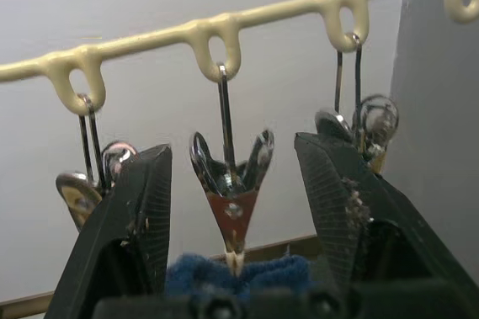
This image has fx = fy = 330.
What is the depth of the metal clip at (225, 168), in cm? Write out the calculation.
Actual size ≈ 2.5 cm
Endpoints: (191, 159), (263, 178)
Apparent size = √((263 - 191)² + (178 - 159)²) = 74 px
Depth = focal length × actual size / apparent size = 330 × 2.5 / 74 = 11.1 cm
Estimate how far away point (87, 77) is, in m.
0.118
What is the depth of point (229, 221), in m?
0.121
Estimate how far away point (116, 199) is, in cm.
7.4
